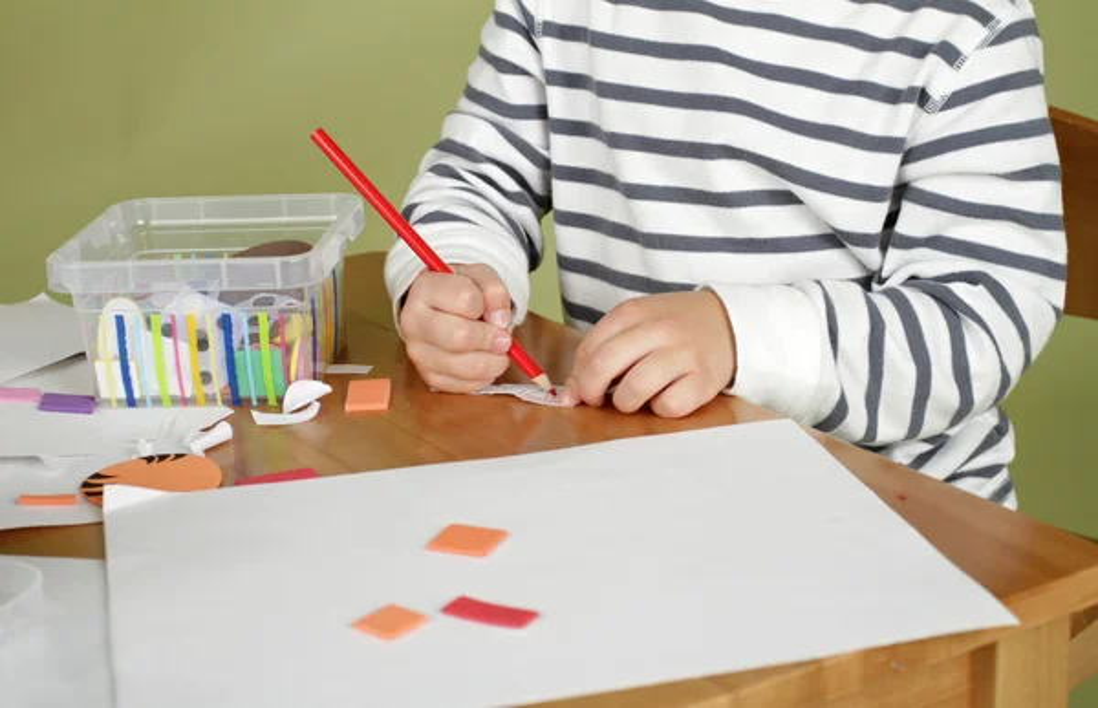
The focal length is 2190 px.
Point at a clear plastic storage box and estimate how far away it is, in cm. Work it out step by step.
Position in the image: (211, 297)
Endpoints: (83, 315), (339, 275)
Span in pixels = sqrt((339 - 83)^2 + (315 - 275)^2) = 259 px
Actual span: about 13.7 cm
Distance = focal length * actual span / span in pixels = 2190 * 13.7 / 259 = 115.8 cm
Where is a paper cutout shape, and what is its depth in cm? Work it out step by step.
Position in the image: (156, 476)
Endpoints: (81, 485), (220, 469)
Span in pixels = sqrt((220 - 81)^2 + (485 - 469)^2) = 140 px
Actual span: about 6.7 cm
Distance = focal length * actual span / span in pixels = 2190 * 6.7 / 140 = 104.8 cm
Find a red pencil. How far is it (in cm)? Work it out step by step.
Position in the image: (414, 240)
Endpoints: (315, 130), (555, 394)
Span in pixels = sqrt((555 - 315)^2 + (394 - 130)^2) = 357 px
Actual span: about 18.9 cm
Distance = focal length * actual span / span in pixels = 2190 * 18.9 / 357 = 115.9 cm
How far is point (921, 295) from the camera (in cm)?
117.2
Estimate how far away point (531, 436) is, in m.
1.08
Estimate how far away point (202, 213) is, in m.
1.31
